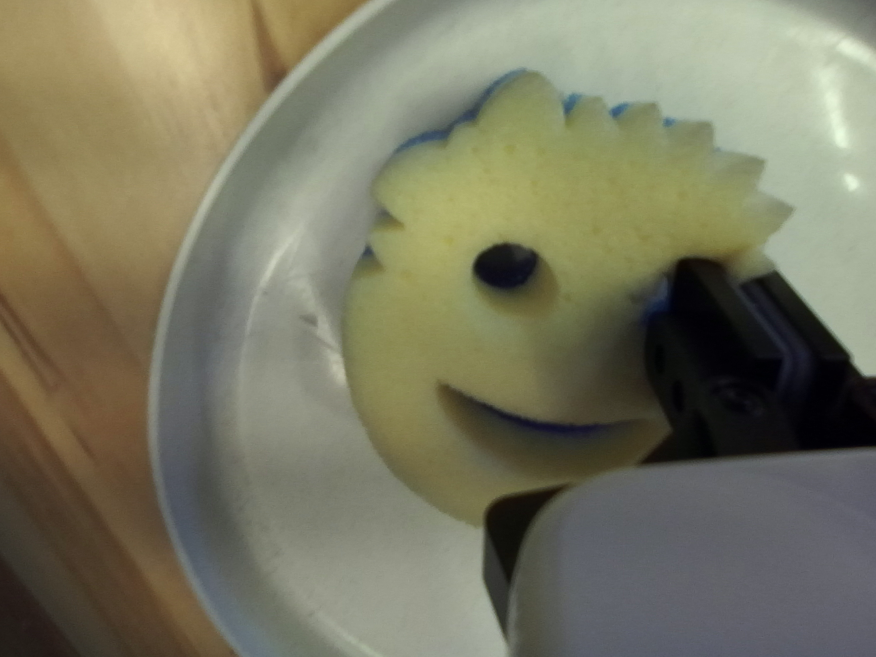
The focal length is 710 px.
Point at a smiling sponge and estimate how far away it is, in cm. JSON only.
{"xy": [549, 202], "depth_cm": 14.4}
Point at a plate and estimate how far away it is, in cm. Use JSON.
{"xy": [871, 64], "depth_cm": 17.3}
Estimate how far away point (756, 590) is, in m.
0.07
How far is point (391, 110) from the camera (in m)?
0.17
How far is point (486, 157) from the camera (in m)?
0.14
